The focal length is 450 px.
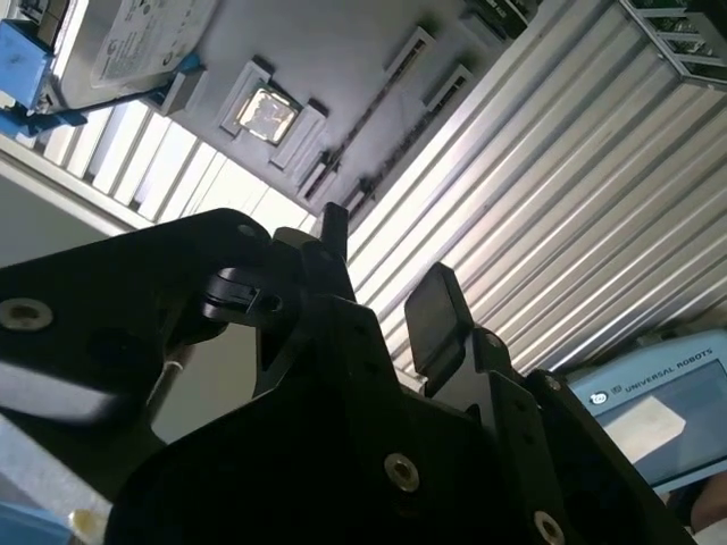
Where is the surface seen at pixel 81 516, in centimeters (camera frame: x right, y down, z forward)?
(-3.7, 3.3, 5.9)

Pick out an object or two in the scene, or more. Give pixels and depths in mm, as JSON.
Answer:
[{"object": "fixture", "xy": [342, 47], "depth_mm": 306}]

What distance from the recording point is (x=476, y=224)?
1.246 ft

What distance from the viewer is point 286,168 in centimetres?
34.2

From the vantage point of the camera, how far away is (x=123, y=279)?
7.9 cm

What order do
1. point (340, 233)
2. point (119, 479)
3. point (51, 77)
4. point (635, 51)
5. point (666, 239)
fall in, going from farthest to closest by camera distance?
point (666, 239), point (635, 51), point (51, 77), point (340, 233), point (119, 479)

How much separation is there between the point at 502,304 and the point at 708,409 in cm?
23.6

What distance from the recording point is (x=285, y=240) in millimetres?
120

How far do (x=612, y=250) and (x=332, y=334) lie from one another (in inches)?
15.06

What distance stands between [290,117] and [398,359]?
254 millimetres

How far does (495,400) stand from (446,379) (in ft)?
0.10

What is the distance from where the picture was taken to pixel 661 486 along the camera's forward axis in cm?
51.2

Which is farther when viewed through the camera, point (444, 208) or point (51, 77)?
point (444, 208)

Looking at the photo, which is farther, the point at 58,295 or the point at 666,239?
the point at 666,239

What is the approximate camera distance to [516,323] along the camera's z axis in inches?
16.97

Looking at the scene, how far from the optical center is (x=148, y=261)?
8.6cm

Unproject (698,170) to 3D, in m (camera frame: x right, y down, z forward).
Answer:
(0.267, -0.080, 0.353)

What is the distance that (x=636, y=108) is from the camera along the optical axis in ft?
1.08
